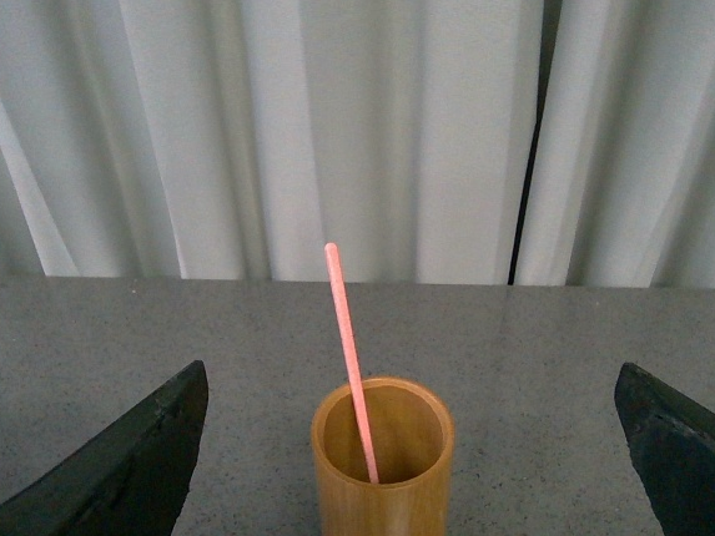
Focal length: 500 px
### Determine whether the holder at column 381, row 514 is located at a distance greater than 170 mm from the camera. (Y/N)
Y

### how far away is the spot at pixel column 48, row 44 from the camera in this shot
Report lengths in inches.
20.6 in

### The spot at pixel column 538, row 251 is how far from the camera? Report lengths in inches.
24.8 in

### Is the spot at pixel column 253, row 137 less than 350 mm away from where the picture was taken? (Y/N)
N

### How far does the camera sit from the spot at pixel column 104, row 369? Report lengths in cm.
52.5 cm

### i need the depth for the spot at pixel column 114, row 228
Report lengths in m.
0.668 m

